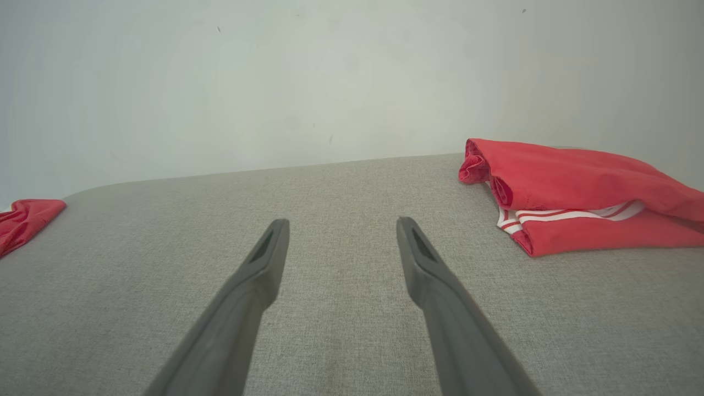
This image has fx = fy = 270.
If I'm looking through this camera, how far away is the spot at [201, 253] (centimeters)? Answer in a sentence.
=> I'd say 27.6 cm.
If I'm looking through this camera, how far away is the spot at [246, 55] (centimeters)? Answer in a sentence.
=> I'd say 53.8 cm.
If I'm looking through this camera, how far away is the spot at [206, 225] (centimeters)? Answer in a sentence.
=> I'd say 31.7 cm.
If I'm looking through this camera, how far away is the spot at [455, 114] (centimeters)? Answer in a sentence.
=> I'd say 55.7 cm.
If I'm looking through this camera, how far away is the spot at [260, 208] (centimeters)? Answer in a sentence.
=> I'd say 33.6 cm.
